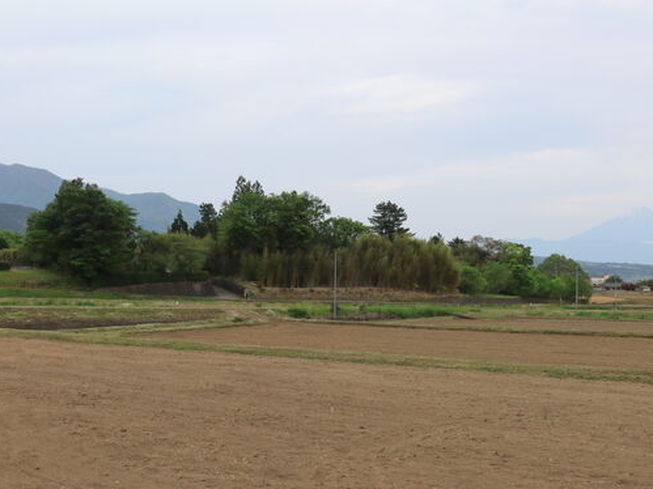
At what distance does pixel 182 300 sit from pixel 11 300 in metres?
14.1

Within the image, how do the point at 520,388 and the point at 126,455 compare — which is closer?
the point at 126,455

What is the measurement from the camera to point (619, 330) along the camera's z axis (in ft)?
123

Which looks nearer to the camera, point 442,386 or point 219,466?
point 219,466

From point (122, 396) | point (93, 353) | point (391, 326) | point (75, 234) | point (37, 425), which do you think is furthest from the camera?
point (75, 234)

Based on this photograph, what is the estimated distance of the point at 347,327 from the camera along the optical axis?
3781 centimetres

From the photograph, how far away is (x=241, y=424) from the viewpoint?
34.9 ft

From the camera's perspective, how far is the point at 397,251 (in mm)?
78301

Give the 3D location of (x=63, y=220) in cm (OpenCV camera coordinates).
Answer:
(-2277, -208, 6629)

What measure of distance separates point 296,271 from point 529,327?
40120mm

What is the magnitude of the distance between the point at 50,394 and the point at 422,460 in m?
7.38

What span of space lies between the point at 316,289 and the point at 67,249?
918 inches

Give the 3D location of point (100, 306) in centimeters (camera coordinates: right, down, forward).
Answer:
(-1329, 367, 4477)

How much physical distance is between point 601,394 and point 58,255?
60.2 meters

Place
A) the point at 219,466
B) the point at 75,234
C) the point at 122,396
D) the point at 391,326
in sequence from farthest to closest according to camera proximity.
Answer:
the point at 75,234
the point at 391,326
the point at 122,396
the point at 219,466

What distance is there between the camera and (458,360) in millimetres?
19659

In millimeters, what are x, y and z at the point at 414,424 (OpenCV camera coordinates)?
(1250, 2565, 10619)

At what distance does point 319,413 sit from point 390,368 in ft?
21.4

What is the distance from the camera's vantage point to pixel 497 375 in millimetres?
16163

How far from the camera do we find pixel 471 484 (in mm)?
7610

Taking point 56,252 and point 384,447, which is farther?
point 56,252

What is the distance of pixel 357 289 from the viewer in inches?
3004

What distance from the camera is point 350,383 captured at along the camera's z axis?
14.5m
